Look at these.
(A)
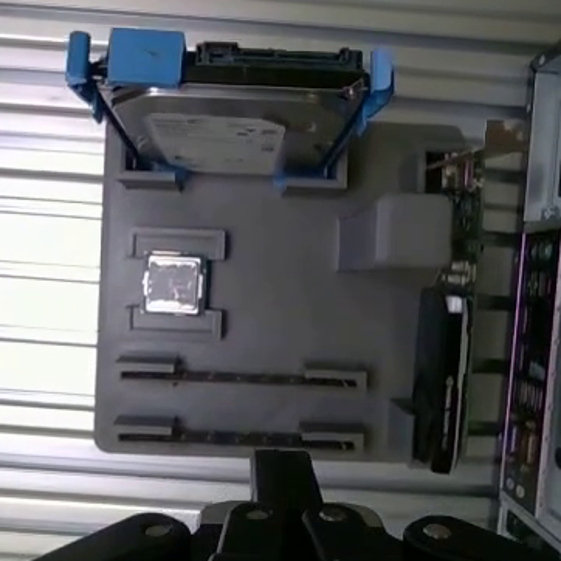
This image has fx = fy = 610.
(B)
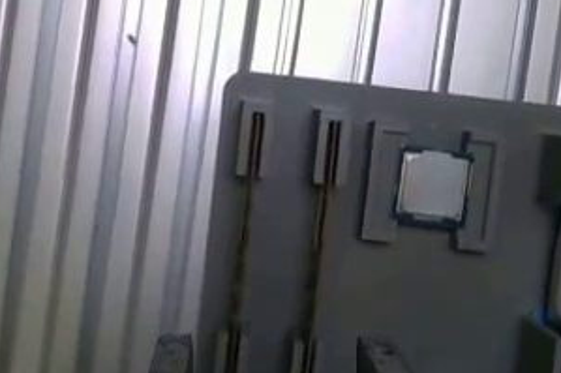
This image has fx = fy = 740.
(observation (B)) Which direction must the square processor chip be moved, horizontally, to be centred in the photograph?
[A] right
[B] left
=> B
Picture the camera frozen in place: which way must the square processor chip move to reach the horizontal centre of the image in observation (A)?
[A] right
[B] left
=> A
